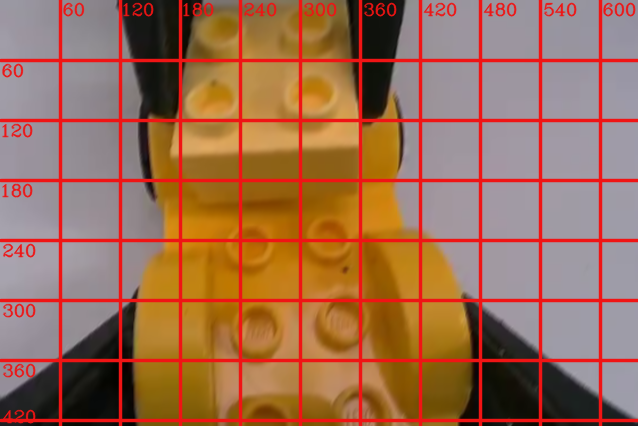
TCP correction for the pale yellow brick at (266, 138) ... Left: 6 mm / up: 42 mm
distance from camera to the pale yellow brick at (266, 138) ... 77 mm
